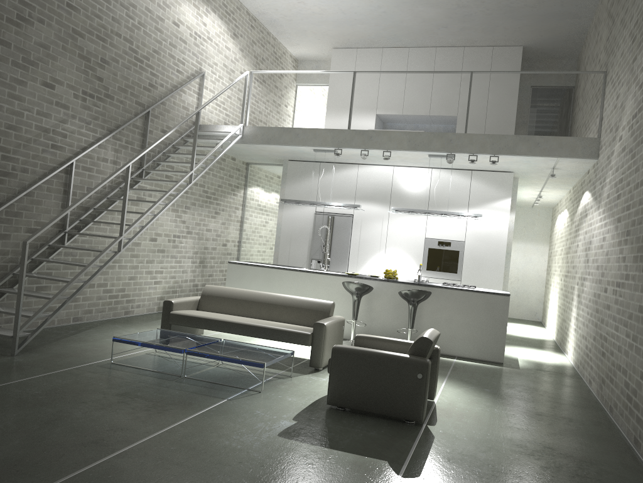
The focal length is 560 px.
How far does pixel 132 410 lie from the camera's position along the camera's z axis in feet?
13.7

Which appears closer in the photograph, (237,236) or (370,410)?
(370,410)

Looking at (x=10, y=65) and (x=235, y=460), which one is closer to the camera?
(x=235, y=460)

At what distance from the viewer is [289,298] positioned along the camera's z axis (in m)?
7.01

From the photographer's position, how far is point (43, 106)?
6.63 m

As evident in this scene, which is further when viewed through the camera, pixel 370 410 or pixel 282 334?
pixel 282 334

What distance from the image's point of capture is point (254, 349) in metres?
5.67

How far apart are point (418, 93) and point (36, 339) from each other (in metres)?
9.19

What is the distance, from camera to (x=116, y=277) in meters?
8.19

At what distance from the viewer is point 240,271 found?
904cm

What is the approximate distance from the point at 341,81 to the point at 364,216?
408 cm

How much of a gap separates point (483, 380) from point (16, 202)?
5.80m

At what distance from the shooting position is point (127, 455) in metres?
3.36

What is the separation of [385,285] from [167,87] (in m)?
4.69

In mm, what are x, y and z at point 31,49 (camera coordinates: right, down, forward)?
(-3332, -2193, 6388)

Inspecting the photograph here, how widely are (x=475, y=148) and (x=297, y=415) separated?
5.41 meters

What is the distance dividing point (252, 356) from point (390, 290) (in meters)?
3.42

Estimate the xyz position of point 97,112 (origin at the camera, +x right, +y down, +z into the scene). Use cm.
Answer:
(-301, -174, 750)

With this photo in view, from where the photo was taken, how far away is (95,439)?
3.54 m

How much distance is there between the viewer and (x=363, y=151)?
9153 mm

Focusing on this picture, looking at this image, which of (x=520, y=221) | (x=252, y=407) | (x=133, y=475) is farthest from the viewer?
(x=520, y=221)

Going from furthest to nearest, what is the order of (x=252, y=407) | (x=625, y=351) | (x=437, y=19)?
(x=437, y=19)
(x=625, y=351)
(x=252, y=407)

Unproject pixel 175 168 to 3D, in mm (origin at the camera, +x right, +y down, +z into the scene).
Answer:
(-2457, -1221, 9373)
